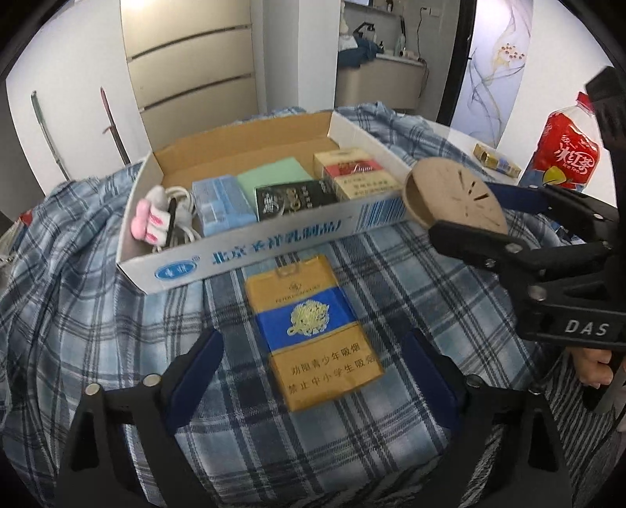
How far off is the yellow-and-blue cigarette pack @ <313, 332> from whoever took this picture, in centimetres? Number only.
12.4
I'd like the distance from the camera to the point at <458, 145>. Report lengths in centimetres. Number only.
35.1
Kindly provide the distance between the yellow-and-blue cigarette pack @ <313, 332> and the point at <275, 334>. Report lengths in centimetres. Number only.
2.1
Quick one: the point at <409, 118> or the point at <275, 334>, which is farther out from the camera?
point at <409, 118>
Is the point at <513, 327> or the point at <155, 382> the nearer one?
point at <155, 382>
Compute the depth difference, the point at <390, 391> minus the point at <204, 351>. Report lengths in centimetres. Number only.
3.6
If you measured straight from the point at <409, 118> to the point at <513, 327> with a ruler, what would you get, in centimetres? Number only.
29.6
